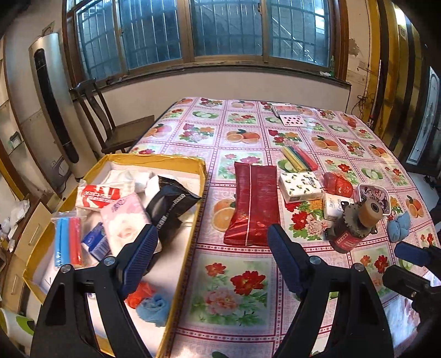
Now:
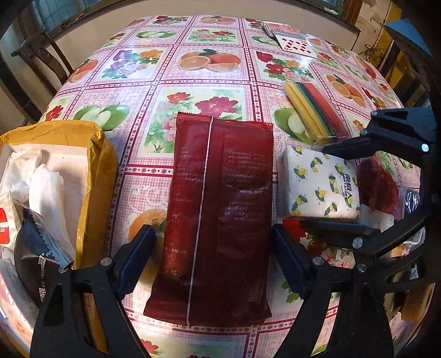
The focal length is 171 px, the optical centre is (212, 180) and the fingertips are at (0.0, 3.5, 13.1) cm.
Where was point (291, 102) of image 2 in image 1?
[286, 157]
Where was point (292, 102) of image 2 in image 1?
[286, 157]
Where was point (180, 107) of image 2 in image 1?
[232, 160]
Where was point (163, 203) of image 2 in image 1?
[231, 196]
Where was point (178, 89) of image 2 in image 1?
[229, 152]
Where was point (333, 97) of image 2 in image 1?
[313, 150]
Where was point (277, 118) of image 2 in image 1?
[279, 164]
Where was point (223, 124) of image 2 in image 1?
[255, 166]
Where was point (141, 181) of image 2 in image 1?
[218, 189]
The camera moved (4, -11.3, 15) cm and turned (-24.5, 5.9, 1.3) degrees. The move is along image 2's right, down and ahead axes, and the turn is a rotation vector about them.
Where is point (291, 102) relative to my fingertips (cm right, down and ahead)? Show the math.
In image 1: (286, 157)
Lens distortion: too large to triangulate
Depth by eye ~ 16.7 cm
Right of the camera ~ 9.2 cm
Down from the camera ~ -9.0 cm
From the fingertips = (right, down, depth) - fingertips = (9.2, -9.0, 16.7) - (0.0, 3.5, 13.1) = (9.2, -12.5, 3.6) cm
Between the fingers? no
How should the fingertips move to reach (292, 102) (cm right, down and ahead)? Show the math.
In image 1: (286, 157)
Lens distortion: too large to triangulate
Depth by eye ~ 15.9 cm
Right of the camera ~ 8.9 cm
Down from the camera ~ -8.6 cm
From the fingertips = (right, down, depth) - fingertips = (8.9, -8.6, 15.9) - (0.0, 3.5, 13.1) = (8.9, -12.1, 2.8) cm
Between the fingers? no
